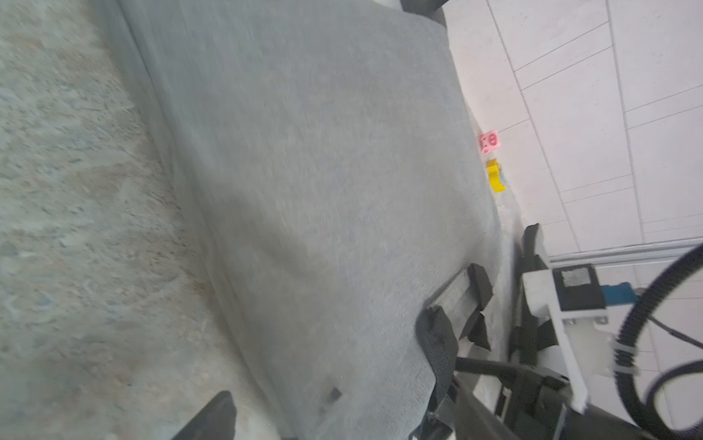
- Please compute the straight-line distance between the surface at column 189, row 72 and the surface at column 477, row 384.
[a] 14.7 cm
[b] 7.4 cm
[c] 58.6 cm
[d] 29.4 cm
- d
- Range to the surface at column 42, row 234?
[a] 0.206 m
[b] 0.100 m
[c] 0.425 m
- b
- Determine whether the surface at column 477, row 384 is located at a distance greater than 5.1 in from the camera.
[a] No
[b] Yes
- b
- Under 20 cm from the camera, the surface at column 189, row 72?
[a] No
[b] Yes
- b
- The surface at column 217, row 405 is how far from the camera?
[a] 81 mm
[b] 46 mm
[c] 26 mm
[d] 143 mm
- a
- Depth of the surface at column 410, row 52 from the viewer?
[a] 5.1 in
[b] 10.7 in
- b
